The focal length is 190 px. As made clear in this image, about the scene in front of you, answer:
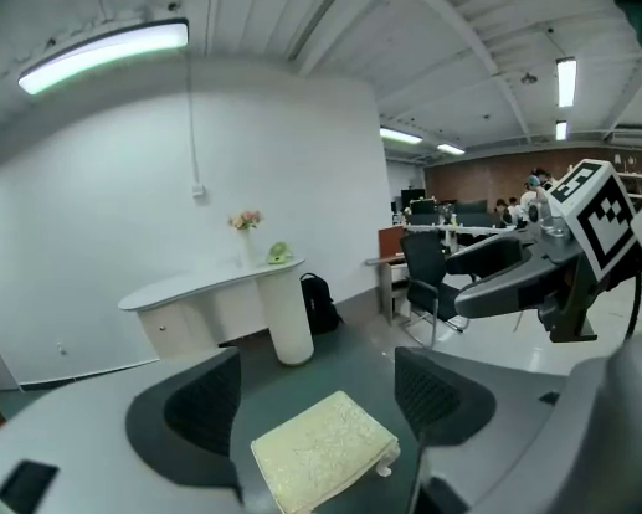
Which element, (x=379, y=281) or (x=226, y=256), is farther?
(x=379, y=281)

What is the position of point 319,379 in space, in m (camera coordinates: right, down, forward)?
(-0.006, 0.826, 1.130)

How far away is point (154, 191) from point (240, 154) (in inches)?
28.96

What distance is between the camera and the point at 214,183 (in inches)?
51.12

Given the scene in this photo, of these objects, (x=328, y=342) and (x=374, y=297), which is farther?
(x=374, y=297)

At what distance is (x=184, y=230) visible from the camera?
1240 mm

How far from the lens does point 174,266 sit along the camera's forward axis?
4.044 ft

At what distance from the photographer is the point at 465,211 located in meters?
2.931

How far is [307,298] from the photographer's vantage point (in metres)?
1.576

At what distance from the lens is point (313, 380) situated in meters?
1.125

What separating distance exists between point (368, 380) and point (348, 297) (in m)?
1.074

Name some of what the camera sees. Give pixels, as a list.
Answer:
- stool [322,455]

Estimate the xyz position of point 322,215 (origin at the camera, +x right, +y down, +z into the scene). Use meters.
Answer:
(0.013, -0.407, 1.800)

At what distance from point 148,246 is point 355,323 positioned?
75.59 inches

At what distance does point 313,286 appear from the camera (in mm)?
1559

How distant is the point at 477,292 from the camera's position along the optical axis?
125mm

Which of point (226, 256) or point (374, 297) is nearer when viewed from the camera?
point (226, 256)

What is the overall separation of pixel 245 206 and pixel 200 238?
44.0 centimetres
